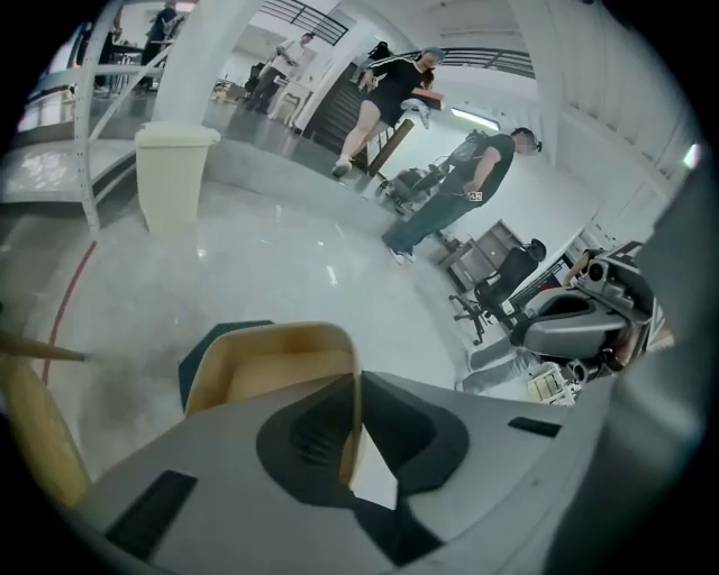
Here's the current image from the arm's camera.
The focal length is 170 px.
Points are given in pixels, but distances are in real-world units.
What is the distance between point x=291, y=271 and point x=309, y=316, measured point to point? Answer in a sentence.
Answer: Taking depth into account, point x=291, y=271 and point x=309, y=316 are 243 mm apart.
If I drew a straight line from point x=310, y=210 to point x=231, y=298, how long would it be? Answer in a sentence.
Answer: From point x=310, y=210 to point x=231, y=298 it is 981 mm.
Of the two, point x=309, y=316 and point x=440, y=252, which one is farther back? Answer in a sentence.
Answer: Out of point x=309, y=316 and point x=440, y=252, the one further from the camera is point x=440, y=252.
I'm wondering how far point x=440, y=252 is from point x=509, y=212. Tell me briefly.
Answer: Straight-line distance, point x=509, y=212 to point x=440, y=252: 1397 mm.
Which has more distance from the camera: point x=310, y=210 or point x=291, y=271? Answer in a sentence.
Answer: Depth comparison of point x=291, y=271 and point x=310, y=210: the farther is point x=310, y=210.
Is point x=231, y=298 nearer to the point the photo was taken from than point x=509, y=212? True or false?
Answer: True
I'd like the distance from the camera to point x=242, y=216. Answer in a sentence.
Answer: Point x=242, y=216 has a depth from the camera of 767 mm.
